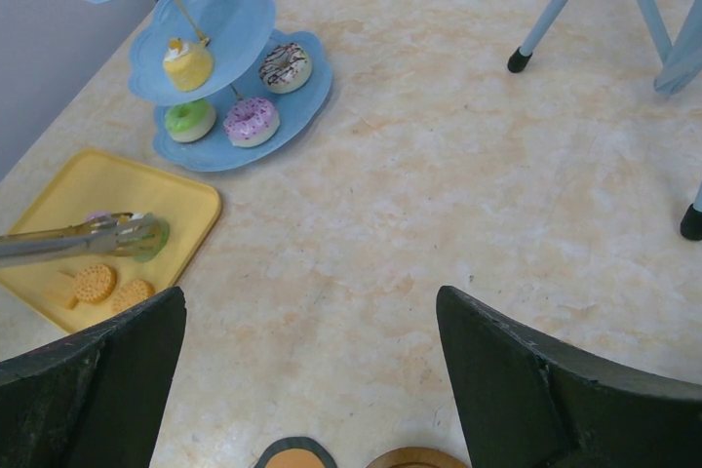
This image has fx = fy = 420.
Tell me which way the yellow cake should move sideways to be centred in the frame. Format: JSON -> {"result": "right"}
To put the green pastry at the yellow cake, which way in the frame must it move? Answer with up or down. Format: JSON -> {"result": "up"}
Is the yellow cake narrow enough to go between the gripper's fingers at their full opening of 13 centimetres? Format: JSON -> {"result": true}
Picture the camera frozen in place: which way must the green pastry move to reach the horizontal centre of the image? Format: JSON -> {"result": "right"}
